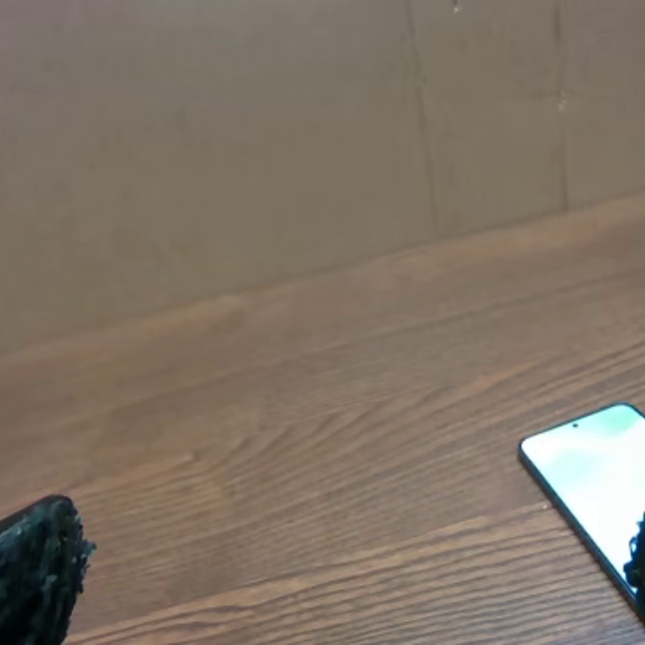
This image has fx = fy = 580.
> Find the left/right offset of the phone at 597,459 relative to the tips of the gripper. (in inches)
Probably 4.9 inches to the right.
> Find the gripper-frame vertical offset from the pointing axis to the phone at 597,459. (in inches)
You'd move 5.3 inches down.
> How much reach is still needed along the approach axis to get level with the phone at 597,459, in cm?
Approx. 18.1 centimetres.
